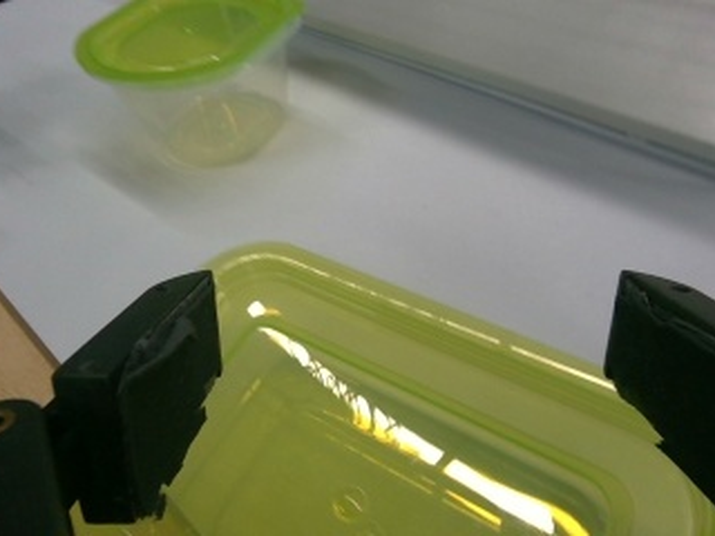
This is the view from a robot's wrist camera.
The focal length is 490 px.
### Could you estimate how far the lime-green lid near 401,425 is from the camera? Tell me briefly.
I'd say 169 millimeters.

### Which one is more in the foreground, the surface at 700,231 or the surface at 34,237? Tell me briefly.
The surface at 700,231, I think.

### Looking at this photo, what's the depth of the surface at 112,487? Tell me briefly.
65 millimeters or so.

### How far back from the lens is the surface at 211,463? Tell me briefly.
I'd say 169 millimeters.

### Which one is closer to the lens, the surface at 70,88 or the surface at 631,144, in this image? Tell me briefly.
That would be the surface at 631,144.

